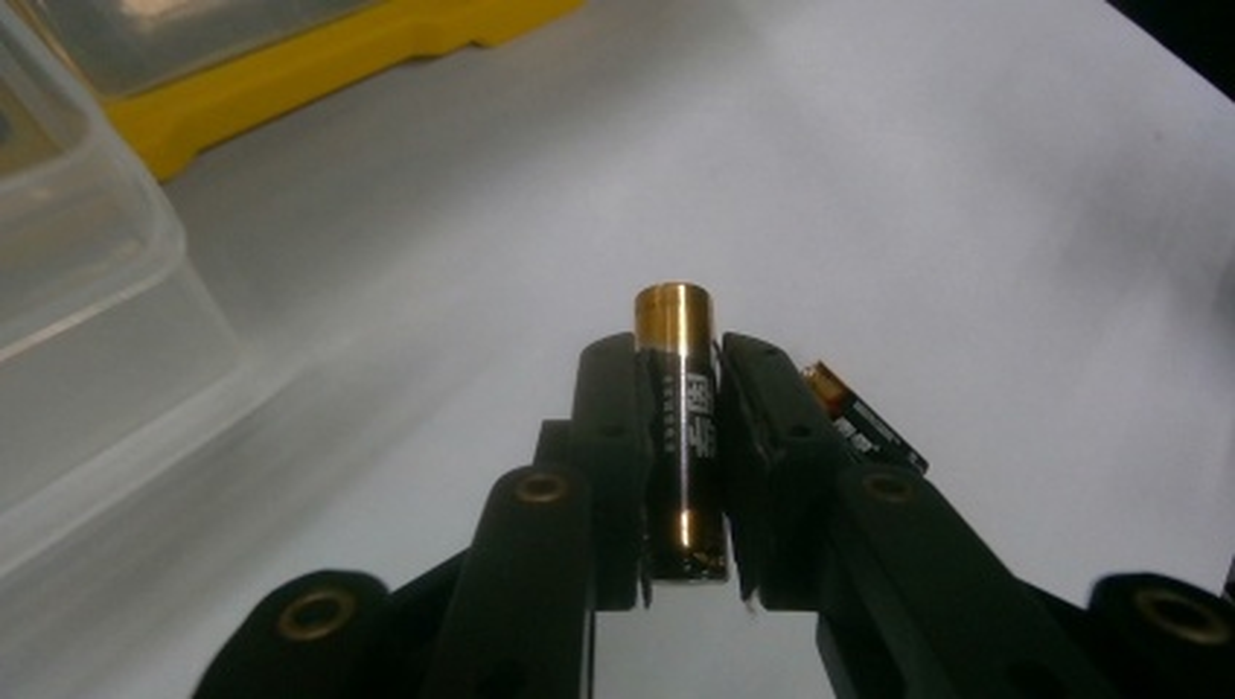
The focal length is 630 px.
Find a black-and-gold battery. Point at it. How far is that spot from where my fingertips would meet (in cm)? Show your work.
Where the fingertips would meet: at (671, 391), depth: about 11.4 cm
Black-and-gold battery: at (688, 540), depth: about 8.4 cm
Ahead = object depth - fingertip depth = 8.4 - 11.4 = -3.0 cm
Right of the fingertips: about 0.0 cm
Down from the fingertips: about 1.8 cm
Straight-line distance = sqrt(ahead^2 + right^2 + down^2) = sqrt((-3.0)^2 + 0.0^2 + 1.8^2) = 3.5 cm
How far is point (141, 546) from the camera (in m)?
0.151
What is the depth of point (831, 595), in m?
0.072
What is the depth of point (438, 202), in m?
0.210
